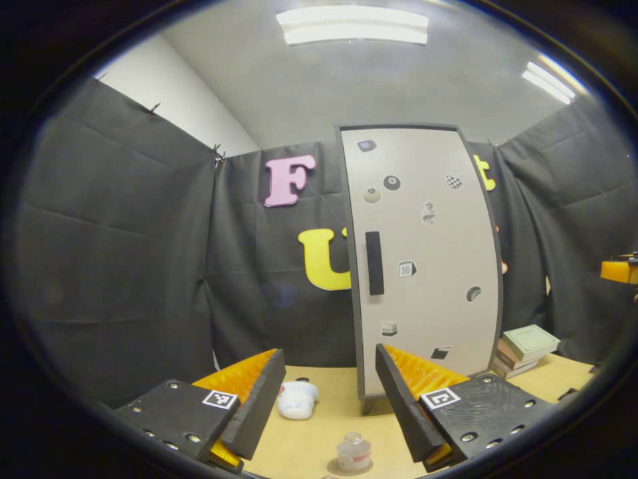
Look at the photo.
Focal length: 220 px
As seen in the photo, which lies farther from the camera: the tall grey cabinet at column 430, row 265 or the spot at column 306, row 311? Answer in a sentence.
Comparing the spot at column 306, row 311 and the tall grey cabinet at column 430, row 265, the more distant object is the spot at column 306, row 311.

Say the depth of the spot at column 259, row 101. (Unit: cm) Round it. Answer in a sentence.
The spot at column 259, row 101 is at a depth of 200cm.

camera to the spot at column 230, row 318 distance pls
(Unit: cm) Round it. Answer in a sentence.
Relative to the camera, the spot at column 230, row 318 sits at a depth of 98cm.

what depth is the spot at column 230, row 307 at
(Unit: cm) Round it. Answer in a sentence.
The spot at column 230, row 307 sits 100cm from the camera.

